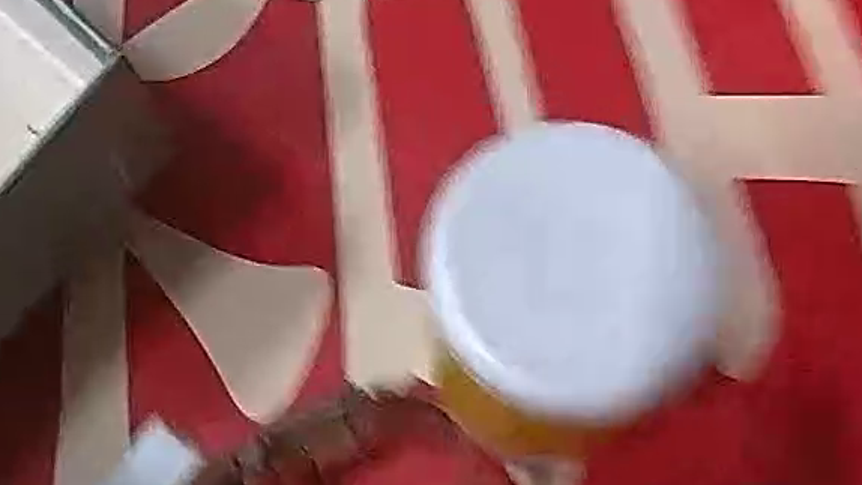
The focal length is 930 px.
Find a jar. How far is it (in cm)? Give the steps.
Position in the image: (574, 298)
Endpoints: (474, 152), (644, 415)
Apparent span = sqrt((644 - 474)**2 + (415 - 152)**2) = 313 px
Actual span ~ 3.6 cm
Distance from the camera = focal length * actual span / apparent span = 930 * 3.6 / 313 = 10.7 cm
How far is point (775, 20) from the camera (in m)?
0.180
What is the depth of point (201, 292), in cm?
17.1
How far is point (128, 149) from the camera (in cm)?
14.9
